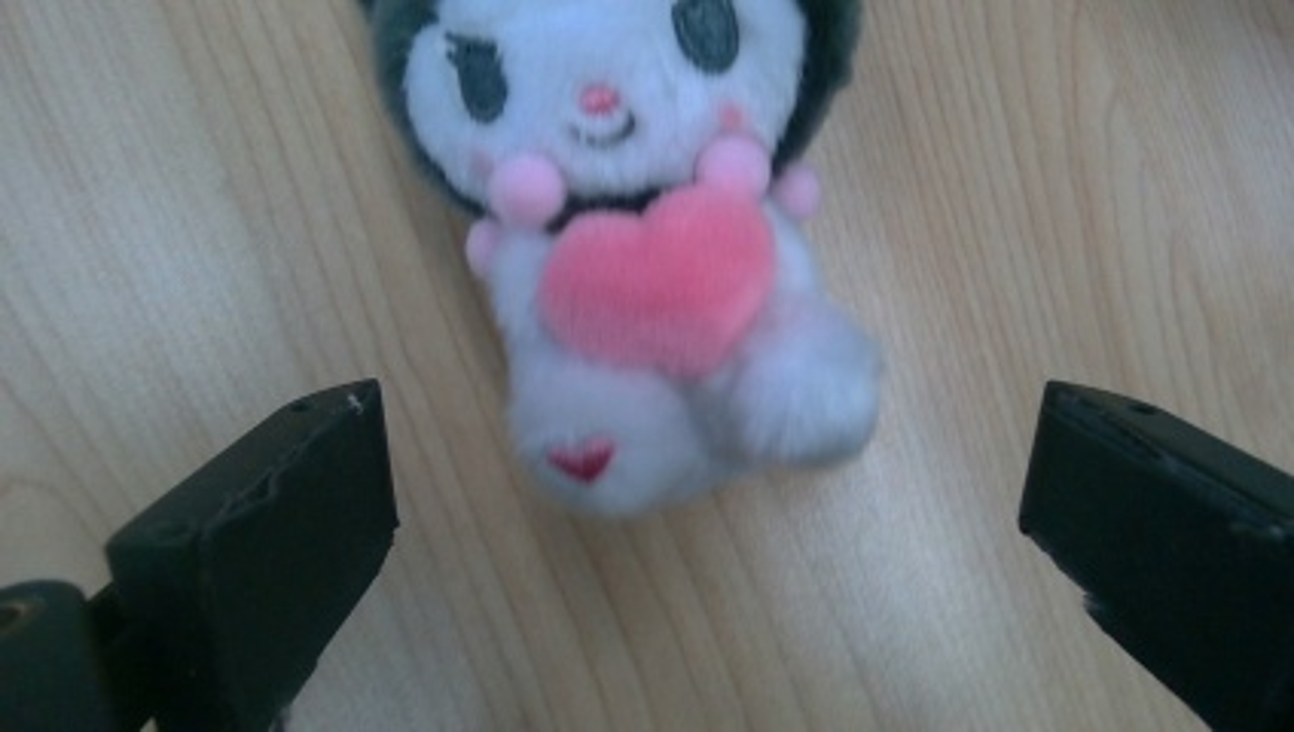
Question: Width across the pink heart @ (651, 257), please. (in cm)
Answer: about 2.1 centimetres

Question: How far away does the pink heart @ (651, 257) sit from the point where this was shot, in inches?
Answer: about 3.2 inches

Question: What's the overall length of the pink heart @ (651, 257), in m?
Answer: about 0.030 metres

